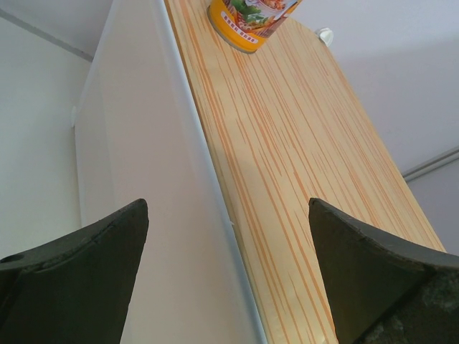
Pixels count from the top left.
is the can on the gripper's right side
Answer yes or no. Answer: Yes.
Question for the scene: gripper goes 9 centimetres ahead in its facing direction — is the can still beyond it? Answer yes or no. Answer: Yes.
